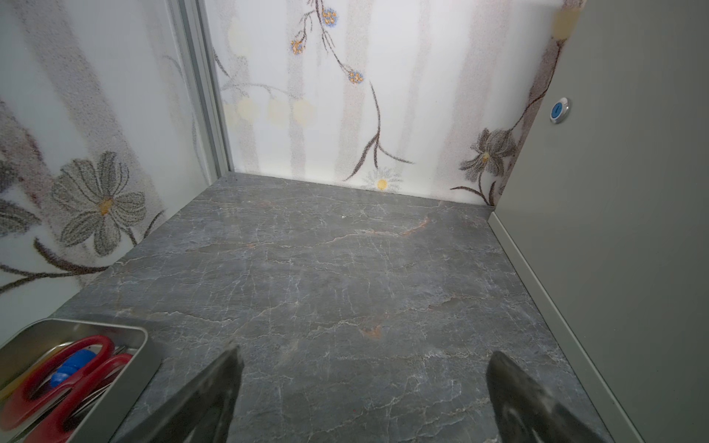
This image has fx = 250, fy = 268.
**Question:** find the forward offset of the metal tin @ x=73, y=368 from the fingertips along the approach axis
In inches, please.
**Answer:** 2.0 in along the approach axis.

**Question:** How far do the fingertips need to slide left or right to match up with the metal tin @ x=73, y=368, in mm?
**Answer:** About 198 mm to the left.

